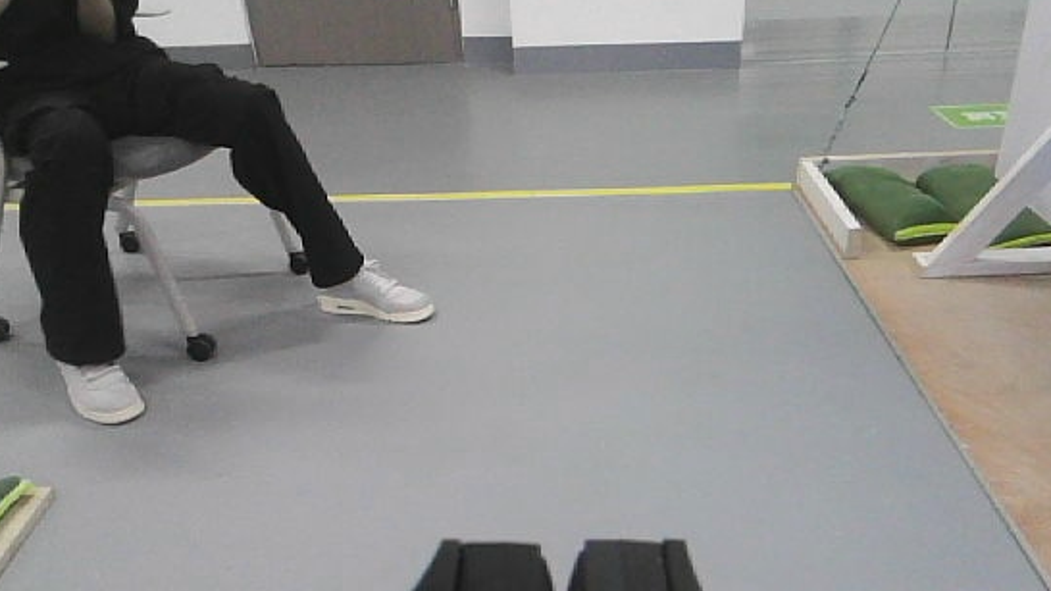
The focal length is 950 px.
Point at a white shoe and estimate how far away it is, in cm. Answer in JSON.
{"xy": [372, 291], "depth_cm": 211.1}
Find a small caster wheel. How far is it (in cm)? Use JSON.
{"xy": [201, 347], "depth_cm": 198.6}
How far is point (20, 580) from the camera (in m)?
1.442
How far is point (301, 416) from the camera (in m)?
1.801
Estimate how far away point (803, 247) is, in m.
2.398
